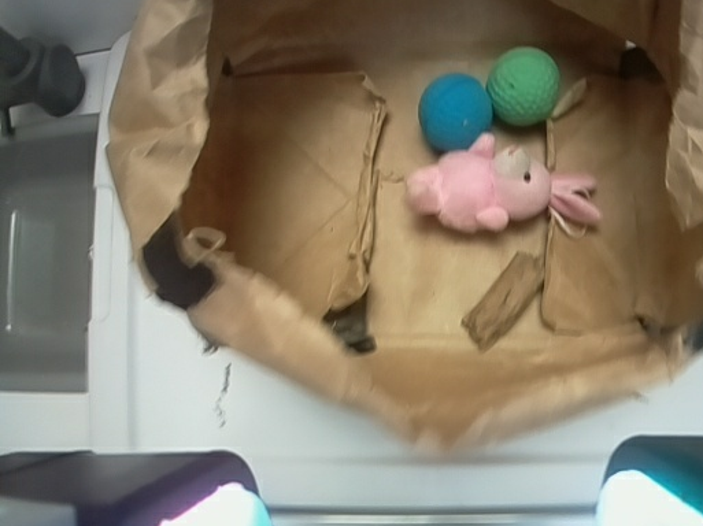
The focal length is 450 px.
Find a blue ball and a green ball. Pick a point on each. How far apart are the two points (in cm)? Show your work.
Blue ball: at (455, 113), depth ≈ 22.9 cm
Green ball: at (525, 76), depth ≈ 22.8 cm
Offset across the image ≈ 4.1 cm
Depth offset = 22.9 - 22.8 = 0.1 cm
Distance = √(offset across the image² + depth offset²) = √(4.1² + 0.1²) = 4.1 cm
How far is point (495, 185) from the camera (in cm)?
23.3
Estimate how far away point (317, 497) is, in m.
0.257
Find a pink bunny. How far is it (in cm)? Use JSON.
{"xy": [476, 191], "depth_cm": 23.3}
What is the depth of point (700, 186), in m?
0.164
